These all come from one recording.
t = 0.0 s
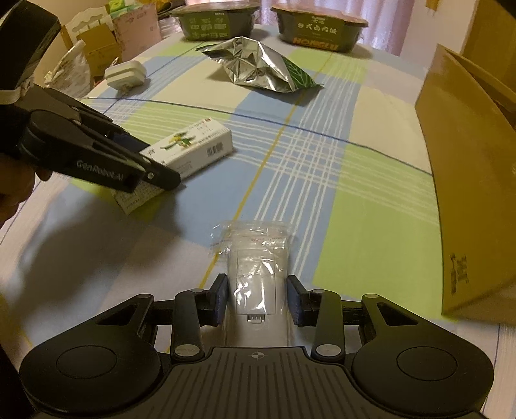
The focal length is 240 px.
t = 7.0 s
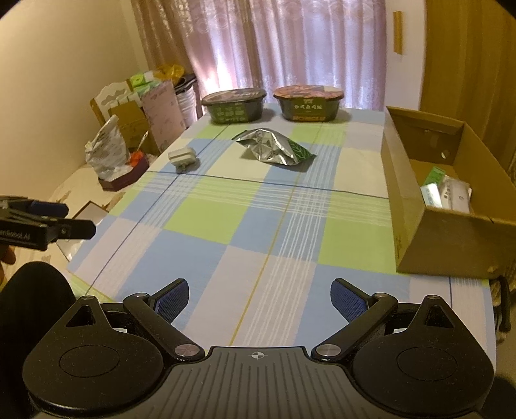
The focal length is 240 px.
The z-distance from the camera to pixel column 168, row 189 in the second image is 53.5 cm.
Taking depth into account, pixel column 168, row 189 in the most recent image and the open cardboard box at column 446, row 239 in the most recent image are 54.4 cm apart.
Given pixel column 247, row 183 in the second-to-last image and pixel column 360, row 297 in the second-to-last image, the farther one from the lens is pixel column 247, row 183 in the second-to-last image.
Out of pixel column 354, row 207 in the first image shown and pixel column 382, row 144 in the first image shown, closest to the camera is pixel column 354, row 207 in the first image shown.
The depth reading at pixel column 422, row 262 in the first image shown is 17.7 cm.
